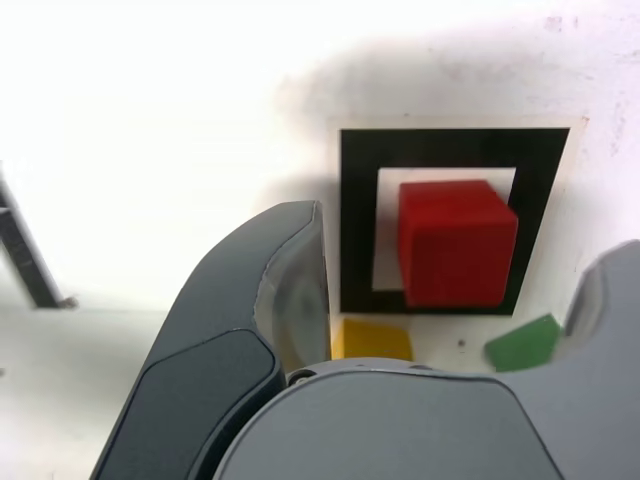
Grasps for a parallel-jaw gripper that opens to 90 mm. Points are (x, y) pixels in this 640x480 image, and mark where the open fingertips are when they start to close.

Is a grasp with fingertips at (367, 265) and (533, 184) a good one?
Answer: Yes

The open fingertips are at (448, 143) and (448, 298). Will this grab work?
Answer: Yes

